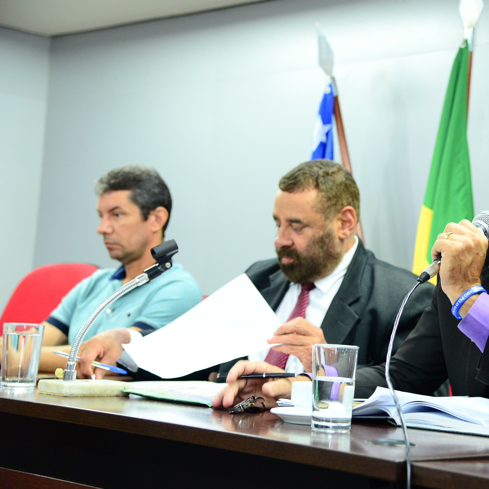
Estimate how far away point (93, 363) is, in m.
2.265
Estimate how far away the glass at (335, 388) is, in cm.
175.5
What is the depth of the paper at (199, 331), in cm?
233.0
